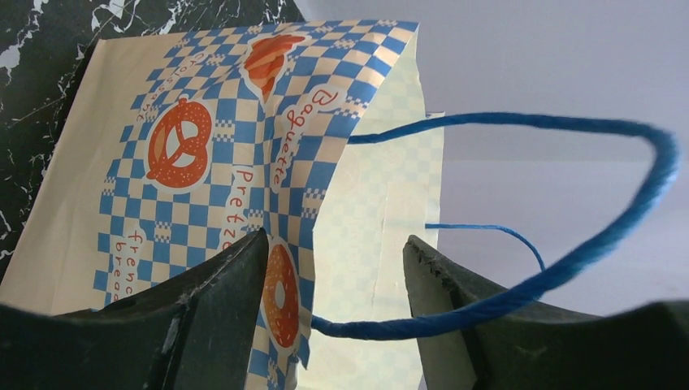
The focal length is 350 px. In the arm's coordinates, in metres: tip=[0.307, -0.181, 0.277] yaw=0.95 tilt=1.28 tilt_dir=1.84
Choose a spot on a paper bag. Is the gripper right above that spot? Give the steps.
Paper bag: pixel (216, 114)
Going straight down, the gripper lands at: (192, 230)
Error right in the picture ≈ 0.010 m
Error up in the picture ≈ 0.063 m
Picture right, in the arm's axes = (cos(yaw), sin(yaw)) = (cos(0.95), sin(0.95)) = (0.582, 0.813)
Picture up, in the arm's axes = (-sin(yaw), cos(yaw)) = (-0.813, 0.582)
Move = error right × picture right + error up × picture up = 0.010 × (0.582, 0.813) + 0.063 × (-0.813, 0.582) = (-0.045, 0.045) m
New position = tip + move = (0.307, -0.181) + (-0.045, 0.045) = (0.262, -0.136) m
Distance to move = √((-0.045)² + 0.045²) = 0.064 m
Lined up (within 0.02 m)? 0.064 ≥ 0.02, so no
